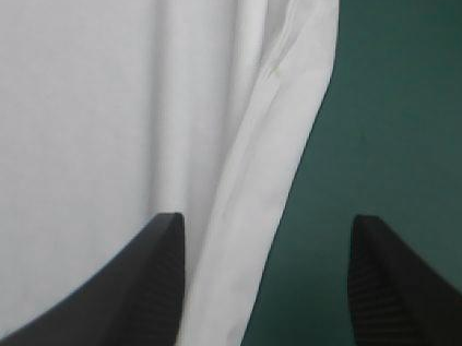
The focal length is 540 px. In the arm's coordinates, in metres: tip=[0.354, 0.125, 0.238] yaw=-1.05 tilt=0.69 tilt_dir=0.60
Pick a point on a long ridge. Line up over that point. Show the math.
Long ridge: at (279, 81)
Where the gripper would land: (279, 276)
Offset right in the image ≈ -0.003 m
Offset up in the image ≈ 0.104 m
Image right, in the arm's axes = (cos(yaw), sin(yaw)) = (cos(-1.05), sin(-1.05)) = (0.498, -0.867)
Image up, in the arm's axes = (-sin(yaw), cos(yaw)) = (0.867, 0.498)
Move = offset right · image right + offset up · image up = -0.003 · (0.498, -0.867) + 0.104 · (0.867, 0.498) = (0.089, 0.054) m
Target = tip + move = (0.354, 0.125) + (0.089, 0.054) = (0.443, 0.179) m
Length of the move = √(0.089² + 0.054²) = 0.104 m
Already lined up (within 0.02 m)? 0.104 ≥ 0.02, so no
